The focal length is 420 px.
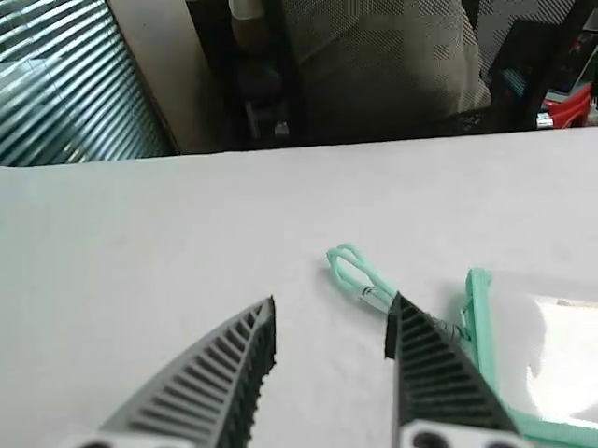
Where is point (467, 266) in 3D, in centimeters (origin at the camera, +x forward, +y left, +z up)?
(33.3, -13.9, -3.6)

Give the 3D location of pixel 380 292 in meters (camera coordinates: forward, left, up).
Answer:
(0.314, -0.067, -0.054)

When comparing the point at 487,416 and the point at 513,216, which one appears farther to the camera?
the point at 513,216

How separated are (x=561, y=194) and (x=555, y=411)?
8.15 inches

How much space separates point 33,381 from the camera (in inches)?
11.37

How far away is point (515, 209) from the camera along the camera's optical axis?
0.373m

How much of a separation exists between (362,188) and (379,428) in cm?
21.6

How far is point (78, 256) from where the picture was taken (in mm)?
364

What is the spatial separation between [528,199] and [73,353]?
1.282 ft

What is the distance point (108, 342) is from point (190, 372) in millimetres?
239

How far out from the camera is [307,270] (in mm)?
340

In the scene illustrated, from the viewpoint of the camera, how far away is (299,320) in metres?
0.307

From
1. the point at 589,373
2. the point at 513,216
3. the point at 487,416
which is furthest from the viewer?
the point at 513,216

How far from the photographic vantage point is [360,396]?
10.47 inches

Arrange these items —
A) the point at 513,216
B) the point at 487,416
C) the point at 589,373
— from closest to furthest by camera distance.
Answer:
the point at 487,416 → the point at 589,373 → the point at 513,216

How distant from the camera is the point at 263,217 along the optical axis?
38.4 cm

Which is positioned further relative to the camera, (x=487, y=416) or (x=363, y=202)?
(x=363, y=202)

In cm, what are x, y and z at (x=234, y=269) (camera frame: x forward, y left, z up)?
(34.4, 4.5, -4.0)

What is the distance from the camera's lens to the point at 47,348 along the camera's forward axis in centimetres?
30.5

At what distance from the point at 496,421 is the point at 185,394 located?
62 mm

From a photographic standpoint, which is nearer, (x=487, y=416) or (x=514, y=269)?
(x=487, y=416)

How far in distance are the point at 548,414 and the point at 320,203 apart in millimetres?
230

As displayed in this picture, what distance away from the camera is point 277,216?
38.4 cm
